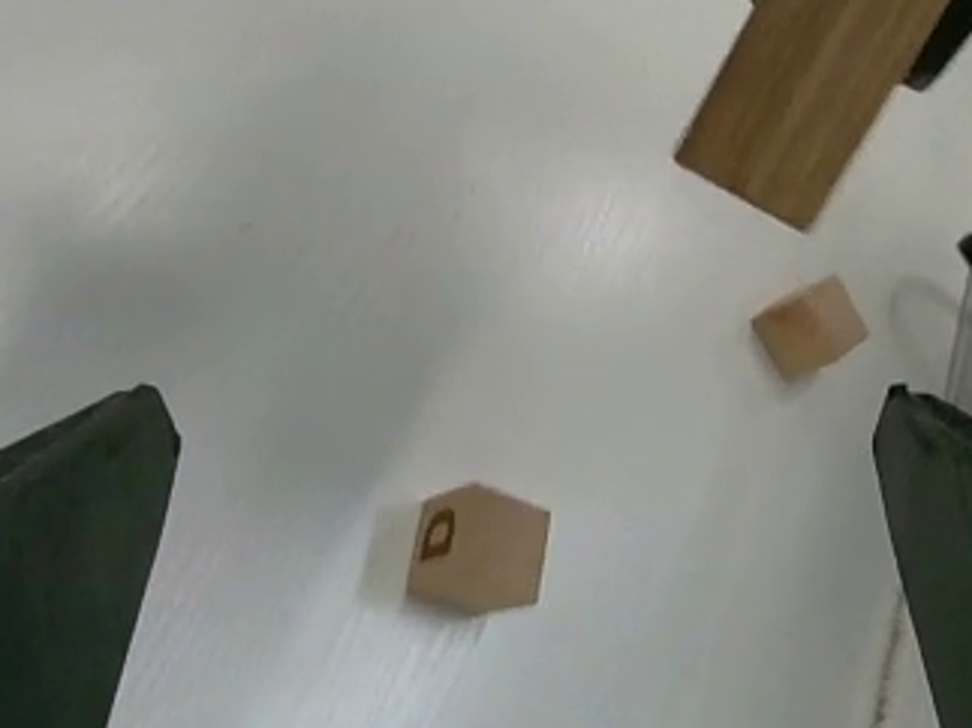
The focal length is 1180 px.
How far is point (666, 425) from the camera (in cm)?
44.9
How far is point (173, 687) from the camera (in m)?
0.309
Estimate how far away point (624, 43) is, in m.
0.509
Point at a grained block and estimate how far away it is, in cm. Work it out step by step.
Pixel: (482, 539)
Edges: (415, 538), (543, 560)
Size in the image = √((543 − 415)² + (560 − 538)²) = 130 px
Actual size ≈ 4.0 cm
Distance from the camera = focal length × actual size ÷ size in the image = 1180 × 4.0 ÷ 130 = 36.3 cm
